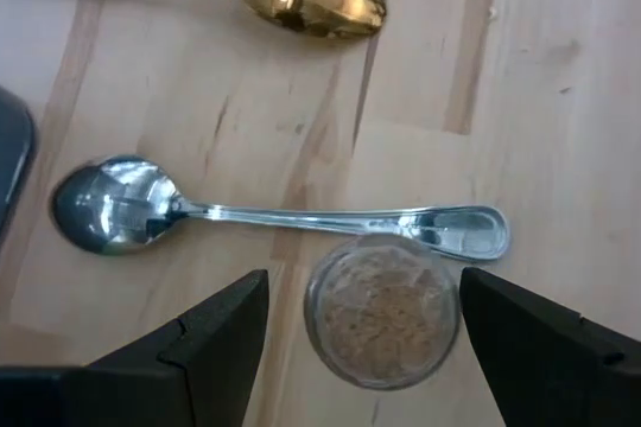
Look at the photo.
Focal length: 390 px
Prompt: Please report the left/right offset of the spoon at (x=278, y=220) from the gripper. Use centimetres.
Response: left 3.0

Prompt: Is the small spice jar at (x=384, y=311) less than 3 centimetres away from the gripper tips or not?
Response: yes

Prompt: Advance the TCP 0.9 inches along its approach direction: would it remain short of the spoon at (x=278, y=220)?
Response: yes

